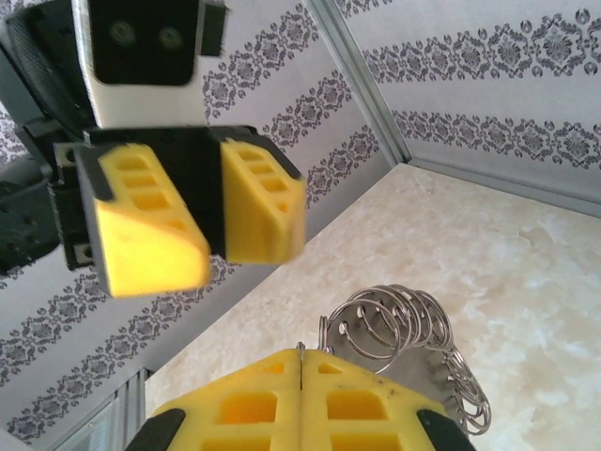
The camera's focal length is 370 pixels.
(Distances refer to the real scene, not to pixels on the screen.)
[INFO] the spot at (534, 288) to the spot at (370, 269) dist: 24.4 centimeters
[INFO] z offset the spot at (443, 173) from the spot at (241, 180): 55.9 centimeters
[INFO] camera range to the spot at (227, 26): 63.6 centimeters
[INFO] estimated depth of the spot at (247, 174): 14.7 centimeters
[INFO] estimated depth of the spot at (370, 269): 61.6 centimeters
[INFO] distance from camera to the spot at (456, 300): 48.2 centimeters
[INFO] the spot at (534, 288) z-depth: 43.4 centimeters
